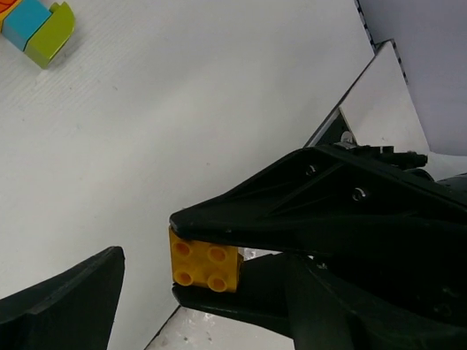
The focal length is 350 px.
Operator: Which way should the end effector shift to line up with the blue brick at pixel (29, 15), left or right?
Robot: Left.
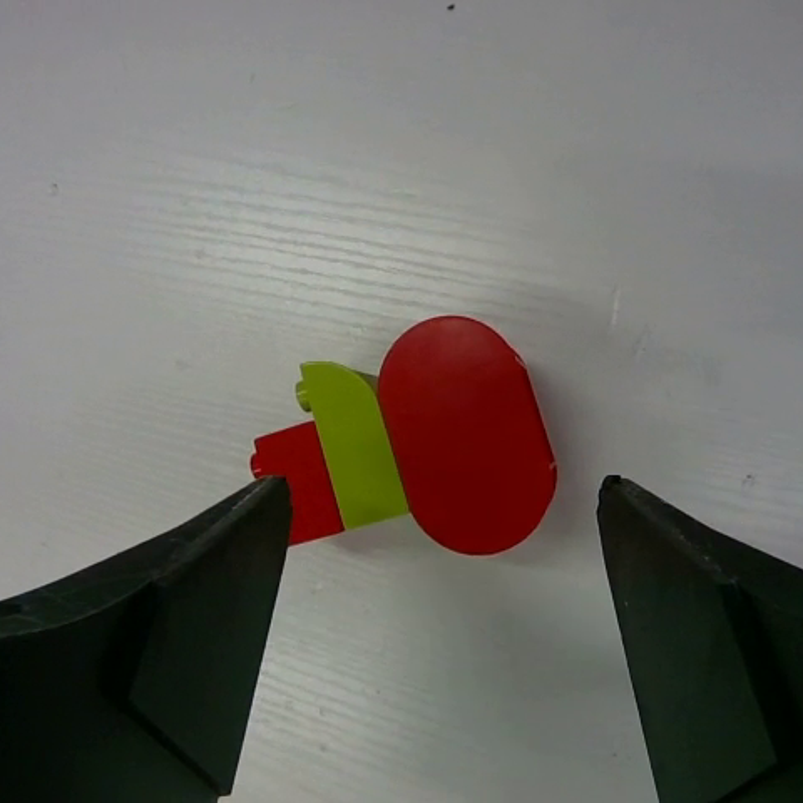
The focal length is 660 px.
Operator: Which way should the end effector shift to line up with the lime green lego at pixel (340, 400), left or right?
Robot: Left.
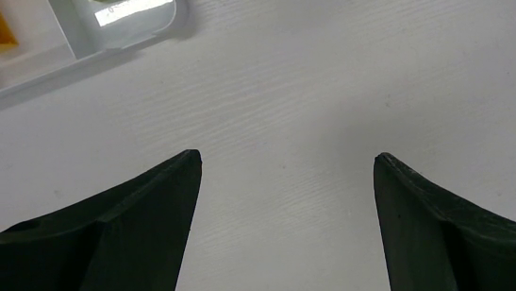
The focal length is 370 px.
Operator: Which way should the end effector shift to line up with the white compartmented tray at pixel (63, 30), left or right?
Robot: Left.
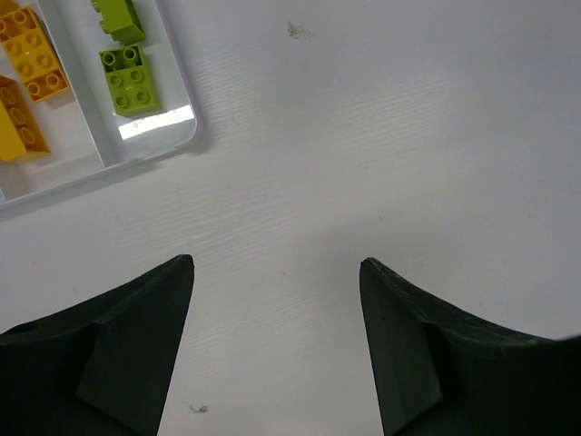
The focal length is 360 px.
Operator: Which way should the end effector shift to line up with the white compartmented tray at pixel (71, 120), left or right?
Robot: Left.
